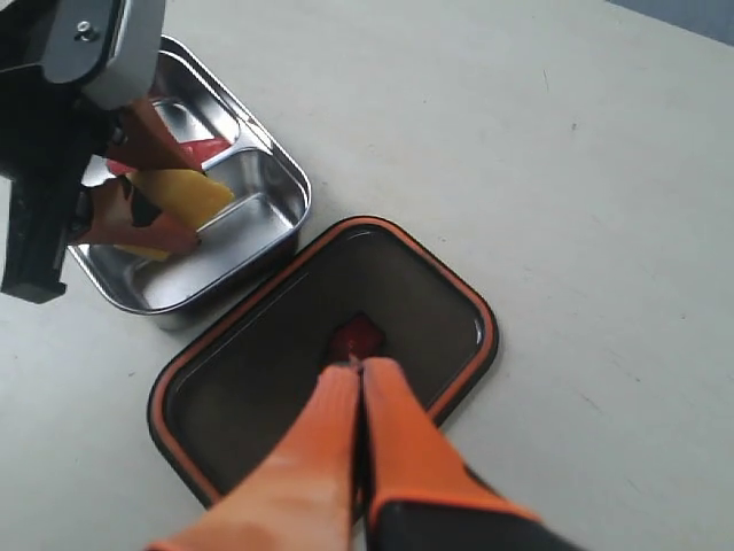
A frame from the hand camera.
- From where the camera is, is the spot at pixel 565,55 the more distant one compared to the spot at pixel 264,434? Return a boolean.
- True
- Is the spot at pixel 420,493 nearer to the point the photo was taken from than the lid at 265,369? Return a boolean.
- True
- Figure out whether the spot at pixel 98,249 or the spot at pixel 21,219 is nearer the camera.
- The spot at pixel 21,219.
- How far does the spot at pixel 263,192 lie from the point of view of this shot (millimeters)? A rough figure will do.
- 451 mm.
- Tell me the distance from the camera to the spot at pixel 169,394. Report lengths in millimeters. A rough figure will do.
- 373 mm.
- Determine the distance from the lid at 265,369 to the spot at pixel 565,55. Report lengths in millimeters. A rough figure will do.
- 411 mm.
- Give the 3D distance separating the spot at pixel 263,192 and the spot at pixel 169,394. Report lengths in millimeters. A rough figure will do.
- 168 mm.
